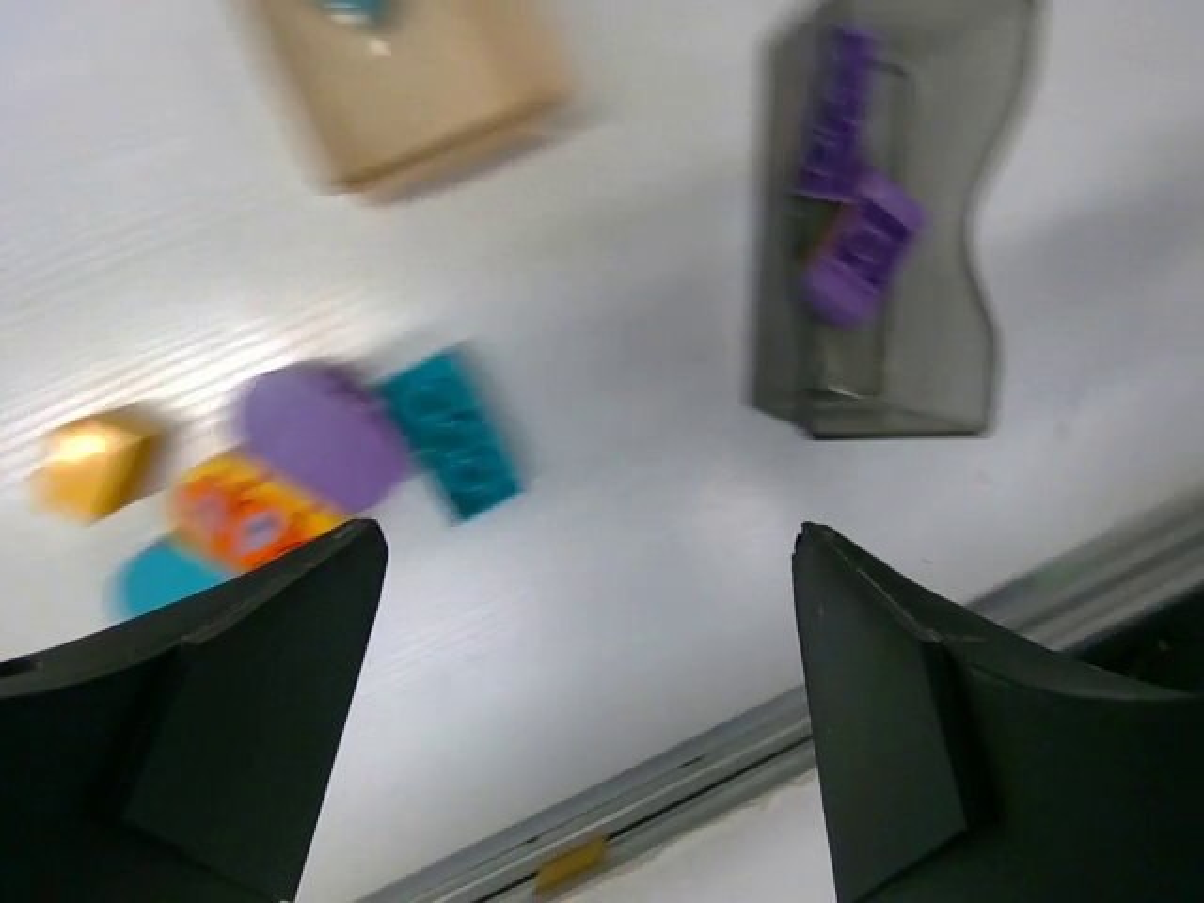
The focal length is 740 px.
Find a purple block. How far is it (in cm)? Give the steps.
Location: (851, 273)
Edges: (826, 318), (900, 189)
Size in pixels = sqrt((900 - 826)^2 + (318 - 189)^2) = 149 px
Physical size ≈ 5.8 cm
Depth = focal length * physical size / size in pixels = 740 * 5.8 / 149 = 28.8 cm
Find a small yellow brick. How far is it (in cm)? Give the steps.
Location: (102, 452)
Edges: (80, 515), (115, 408)
Size in pixels = sqrt((115 - 80)^2 + (515 - 408)^2) = 113 px
Physical size ≈ 4.1 cm
Depth = focal length * physical size / size in pixels = 740 * 4.1 / 113 = 26.8 cm
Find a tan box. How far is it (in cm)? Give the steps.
Location: (411, 102)
Edges: (298, 99), (565, 99)
Size in pixels = 565 - 298 = 267 px
Physical size ≈ 10.0 cm
Depth = focal length * physical size / size in pixels = 740 * 10.0 / 267 = 27.7 cm
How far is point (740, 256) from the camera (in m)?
0.315
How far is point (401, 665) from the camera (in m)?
0.319
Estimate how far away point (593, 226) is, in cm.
30.1
